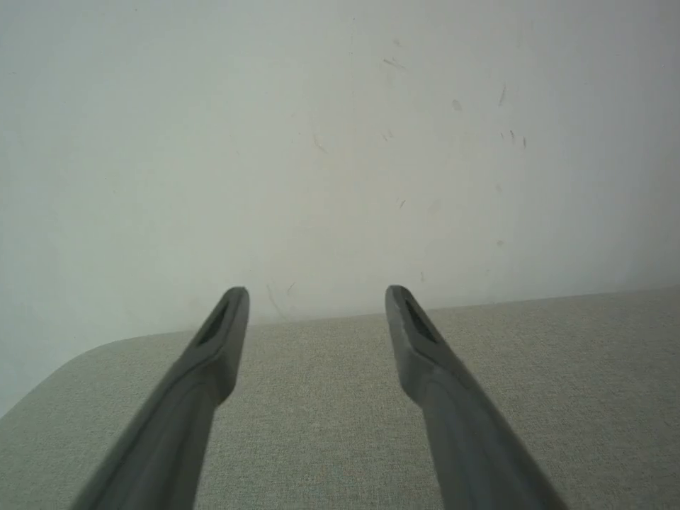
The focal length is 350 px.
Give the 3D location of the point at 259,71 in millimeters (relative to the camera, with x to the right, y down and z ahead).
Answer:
(-107, -245, 451)

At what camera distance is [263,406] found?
1.065ft

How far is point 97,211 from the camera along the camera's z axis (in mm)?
523

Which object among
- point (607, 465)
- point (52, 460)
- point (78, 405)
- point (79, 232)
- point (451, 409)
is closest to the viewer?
point (451, 409)

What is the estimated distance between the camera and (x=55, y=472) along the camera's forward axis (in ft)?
0.946

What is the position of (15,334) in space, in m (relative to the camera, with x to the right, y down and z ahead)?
(-0.603, 0.149, 0.611)

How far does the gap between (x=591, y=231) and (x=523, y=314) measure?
0.269 m

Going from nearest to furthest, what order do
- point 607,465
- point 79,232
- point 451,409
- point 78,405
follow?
1. point 451,409
2. point 607,465
3. point 78,405
4. point 79,232

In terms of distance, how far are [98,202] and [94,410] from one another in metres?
0.314

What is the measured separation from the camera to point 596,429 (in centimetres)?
25.2

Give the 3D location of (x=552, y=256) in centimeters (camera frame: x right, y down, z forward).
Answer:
(35.0, 0.3, 57.8)

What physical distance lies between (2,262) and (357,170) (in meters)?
0.614

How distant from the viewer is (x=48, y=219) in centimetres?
52.5

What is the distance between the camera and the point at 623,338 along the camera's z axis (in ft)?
1.104

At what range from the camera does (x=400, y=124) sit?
1.587 feet

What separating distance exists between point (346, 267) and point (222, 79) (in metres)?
0.330

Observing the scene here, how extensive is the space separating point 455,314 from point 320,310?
0.830 ft

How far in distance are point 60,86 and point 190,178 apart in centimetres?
21.2

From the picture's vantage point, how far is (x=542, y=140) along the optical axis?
1.639ft

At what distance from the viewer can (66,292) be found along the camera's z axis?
579 millimetres

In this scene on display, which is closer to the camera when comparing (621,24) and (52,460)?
(52,460)

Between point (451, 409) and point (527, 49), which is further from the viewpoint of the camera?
point (527, 49)

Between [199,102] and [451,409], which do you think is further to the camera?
[199,102]
